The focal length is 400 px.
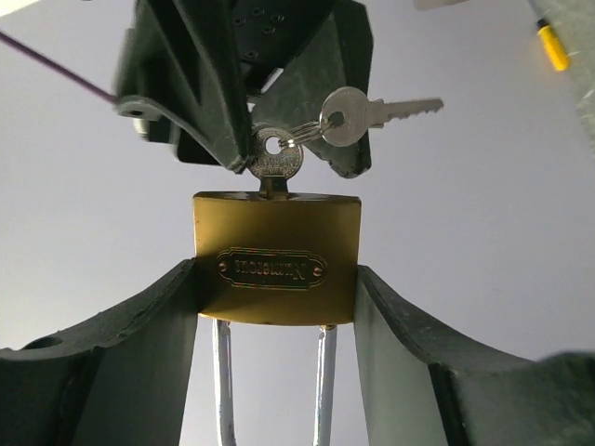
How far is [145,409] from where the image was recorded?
0.09 m

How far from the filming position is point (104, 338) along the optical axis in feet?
0.26

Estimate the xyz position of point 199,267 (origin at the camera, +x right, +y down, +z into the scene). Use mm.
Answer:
(-33, 15, 136)

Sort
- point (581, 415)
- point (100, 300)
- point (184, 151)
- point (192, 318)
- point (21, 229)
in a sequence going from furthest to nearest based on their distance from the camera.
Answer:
point (21, 229), point (100, 300), point (184, 151), point (192, 318), point (581, 415)

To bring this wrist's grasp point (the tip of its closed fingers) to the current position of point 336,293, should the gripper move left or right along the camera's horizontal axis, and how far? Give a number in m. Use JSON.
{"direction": "right", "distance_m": 0.019}

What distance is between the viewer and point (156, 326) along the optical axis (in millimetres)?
92

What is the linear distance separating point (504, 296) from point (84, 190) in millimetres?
846

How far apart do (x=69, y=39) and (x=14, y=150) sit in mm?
276

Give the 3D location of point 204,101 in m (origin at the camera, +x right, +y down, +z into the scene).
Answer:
(-0.036, -0.047, 0.156)

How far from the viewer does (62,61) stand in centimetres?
88.8

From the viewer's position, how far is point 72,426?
6.1 cm

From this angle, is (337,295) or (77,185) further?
(77,185)

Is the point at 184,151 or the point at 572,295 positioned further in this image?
the point at 572,295

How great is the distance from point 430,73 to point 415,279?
37.8 centimetres

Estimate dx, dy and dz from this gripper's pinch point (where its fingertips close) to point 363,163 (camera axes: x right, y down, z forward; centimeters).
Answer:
(3.3, -4.2, 1.2)

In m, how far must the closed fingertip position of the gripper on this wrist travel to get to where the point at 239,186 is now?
0.62

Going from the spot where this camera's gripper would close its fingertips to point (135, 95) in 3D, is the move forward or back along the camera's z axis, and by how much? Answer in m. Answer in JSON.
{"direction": "forward", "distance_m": 0.044}

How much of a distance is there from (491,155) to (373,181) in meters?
0.21

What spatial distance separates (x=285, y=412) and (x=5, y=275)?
68.6 cm

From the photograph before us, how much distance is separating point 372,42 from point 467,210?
1.954ft

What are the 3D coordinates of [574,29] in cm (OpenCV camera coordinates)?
(42.7, -29.9, 61.4)

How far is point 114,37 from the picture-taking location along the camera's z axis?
86.0 centimetres

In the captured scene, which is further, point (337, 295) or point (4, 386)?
point (337, 295)

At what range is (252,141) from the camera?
0.14m

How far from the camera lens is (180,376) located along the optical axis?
0.360 ft

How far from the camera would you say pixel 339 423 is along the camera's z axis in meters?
0.71

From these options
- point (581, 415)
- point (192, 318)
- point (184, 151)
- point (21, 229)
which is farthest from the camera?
point (21, 229)
